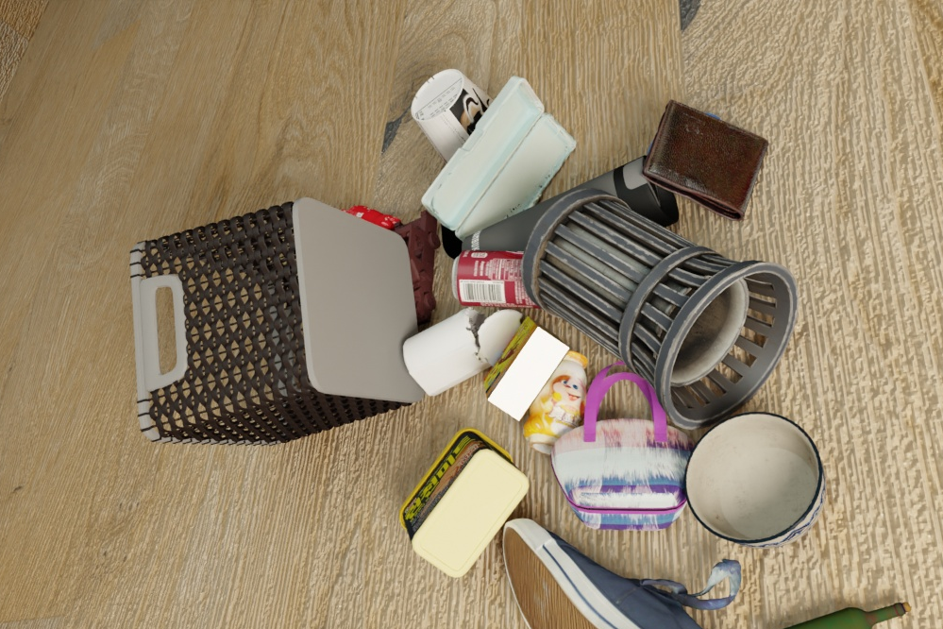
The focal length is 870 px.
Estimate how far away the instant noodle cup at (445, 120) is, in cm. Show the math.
Opposite edges: (475, 83), (427, 139)
Actual span: about 10.0 cm
Apparent span = sqrt((475 - 427)^2 + (139 - 83)^2) = 74 px
Distance from the camera = focal length * actual span / apparent span = 870 * 10.0 / 74 = 117.6 cm
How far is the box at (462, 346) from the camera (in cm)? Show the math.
Opposite edges: (408, 374), (522, 314)
Actual span: about 15.0 cm
Apparent span = sqrt((522 - 408)^2 + (374 - 314)^2) = 129 px
Distance from the camera = focal length * actual span / apparent span = 870 * 15.0 / 129 = 101.2 cm
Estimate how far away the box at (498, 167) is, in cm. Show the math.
Opposite edges: (542, 102), (448, 230)
Actual span: about 19.8 cm
Apparent span = sqrt((542 - 448)^2 + (230 - 102)^2) = 159 px
Distance from the camera = focal length * actual span / apparent span = 870 * 19.8 / 159 = 108.3 cm
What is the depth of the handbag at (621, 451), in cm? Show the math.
Opposite edges: (617, 363), (617, 529)
Actual span: about 16.1 cm
Apparent span = 529 - 363 = 166 px
Distance from the camera = focal length * actual span / apparent span = 870 * 16.1 / 166 = 84.4 cm
